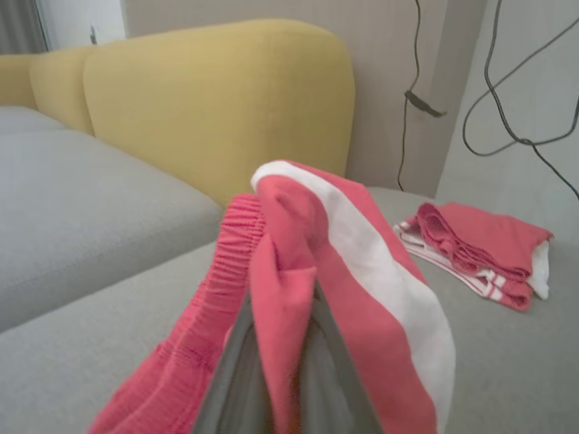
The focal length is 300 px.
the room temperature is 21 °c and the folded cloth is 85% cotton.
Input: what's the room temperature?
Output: 21 °c
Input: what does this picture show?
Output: a gripper holding a red and white piece of clothing over a grey surface, with a yellow-backed sofa behind it.
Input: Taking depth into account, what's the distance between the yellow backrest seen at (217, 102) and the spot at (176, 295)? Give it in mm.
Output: 441
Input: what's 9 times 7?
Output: 63
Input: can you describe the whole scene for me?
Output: a gripper is holding up a piece of red fabric with a white stripe and a gathered elastic edge, in front of a grey and yellow sofa. another red and white cloth sits folded on the grey surface to the right. some thin dark cables hang down against the wall in the background.
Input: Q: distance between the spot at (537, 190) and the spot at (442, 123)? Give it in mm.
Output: 277
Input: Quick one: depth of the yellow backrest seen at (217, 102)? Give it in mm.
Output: 606
